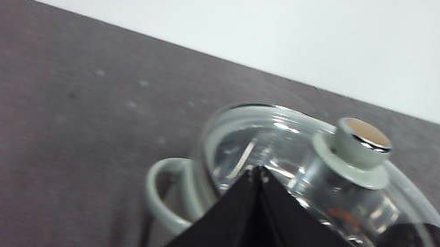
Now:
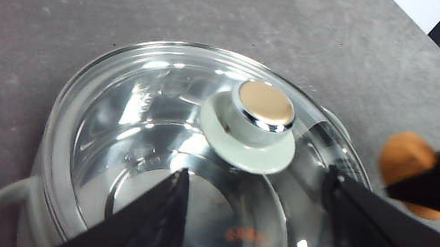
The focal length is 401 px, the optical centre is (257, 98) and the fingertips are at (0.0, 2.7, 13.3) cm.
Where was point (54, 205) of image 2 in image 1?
[210, 173]
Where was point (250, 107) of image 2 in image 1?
[356, 132]
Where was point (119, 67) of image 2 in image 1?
[249, 118]
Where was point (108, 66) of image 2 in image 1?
[242, 114]
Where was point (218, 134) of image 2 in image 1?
[327, 153]
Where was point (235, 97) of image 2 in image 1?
[344, 124]
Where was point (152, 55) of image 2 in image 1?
[273, 117]
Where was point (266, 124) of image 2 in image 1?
[369, 144]
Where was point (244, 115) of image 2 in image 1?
[351, 136]
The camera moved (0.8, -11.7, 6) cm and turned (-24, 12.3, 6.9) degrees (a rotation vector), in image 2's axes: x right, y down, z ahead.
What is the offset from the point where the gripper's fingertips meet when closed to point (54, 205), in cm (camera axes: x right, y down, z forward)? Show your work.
Same point in image 1: (210, 173)
Lens distortion: small
Without the rotation = (210, 173) rotated by (24, -12.3, -6.9) degrees = (117, 13)
Disparity in y = 13 - 205 = -192 px
Pixels from centre = 13 - 98 = -85 px
Depth = (focal length * move down - pixels from centre * move ahead) / disparity = (401 * (-11.7) - (-85) * 6) / (-192) = (-4691.7 - (-510)) / (-192) = -4181.7 / (-192) = 21.8 cm
Right of the camera = (x - centre x) * depth / focal length = (54 - 257) * 21.8 / 401 = -11.0 cm
Down from the camera = (y - centre y) * depth / focal length = (205 - 98) * 21.8 / 401 = 5.8 cm
From the fingertips = (right, down, depth) - fingertips = (-11.0, 5.8, 21.8) - (0.0, 2.7, 13.3) = (-11.0, 3.1, 8.5) cm
Between the fingers? no
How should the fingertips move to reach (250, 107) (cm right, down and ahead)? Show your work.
Same point in image 1: (356, 132)
Lens distortion: small
Without the rotation = (356, 132) rotated by (24, -12.3, -6.9) degrees = (263, -48)
Disparity in y = -48 - 107 = -155 px
Pixels from centre = -48 - 98 = -146 px
Depth = (focal length * move down - pixels from centre * move ahead) / disparity = (401 * (-11.7) - (-146) * 6) / (-155) = (-4691.7 - (-876)) / (-155) = -3815.7 / (-155) = 24.6 cm
Right of the camera = (x - centre x) * depth / focal length = (250 - 257) * 24.6 / 401 = -0.4 cm
Down from the camera = (y - centre y) * depth / focal length = (107 - 98) * 24.6 / 401 = 0.6 cm
From the fingertips = (right, down, depth) - fingertips = (-0.4, 0.6, 24.6) - (0.0, 2.7, 13.3) = (-0.4, -2.1, 11.3) cm
Between the fingers? no
